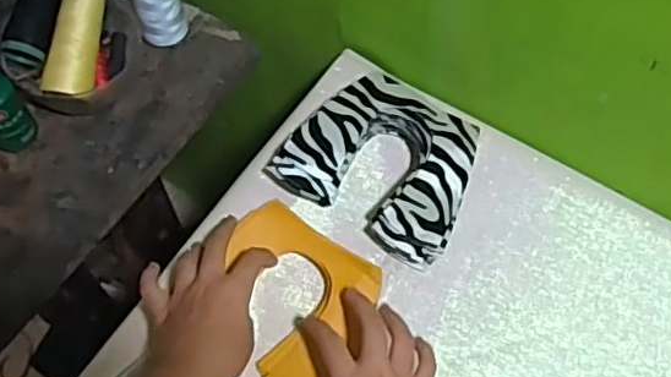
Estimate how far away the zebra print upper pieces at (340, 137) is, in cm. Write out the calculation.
Edges: (290, 131), (453, 232)
True size ≈ 17.1 cm
Size in pixels = √((453 − 290)² + (232 − 131)²) = 192 px
Focal length ≈ 720 px
Distance from the camera = focal length × true size / size in pixels = 720 × 17.1 / 192 = 64.1 cm
